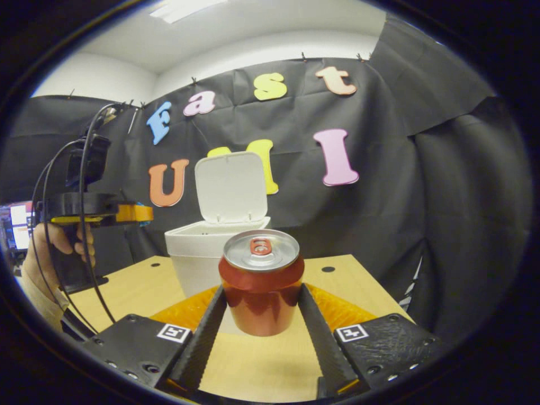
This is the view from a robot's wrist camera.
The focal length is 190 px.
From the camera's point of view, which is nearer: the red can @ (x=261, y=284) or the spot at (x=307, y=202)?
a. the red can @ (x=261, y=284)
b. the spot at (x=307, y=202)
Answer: a
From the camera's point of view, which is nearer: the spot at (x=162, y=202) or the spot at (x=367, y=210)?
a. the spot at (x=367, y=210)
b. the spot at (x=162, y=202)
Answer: a
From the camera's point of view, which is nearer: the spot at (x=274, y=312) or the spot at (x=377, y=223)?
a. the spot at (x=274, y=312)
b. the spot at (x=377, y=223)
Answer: a
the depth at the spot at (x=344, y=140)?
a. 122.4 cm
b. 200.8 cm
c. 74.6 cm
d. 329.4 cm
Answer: c
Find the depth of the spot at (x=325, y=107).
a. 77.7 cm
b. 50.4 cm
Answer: a
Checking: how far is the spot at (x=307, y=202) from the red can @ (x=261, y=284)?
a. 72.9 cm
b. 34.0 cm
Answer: a
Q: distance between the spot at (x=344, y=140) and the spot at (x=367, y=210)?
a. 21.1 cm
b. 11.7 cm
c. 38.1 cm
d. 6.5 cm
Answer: c
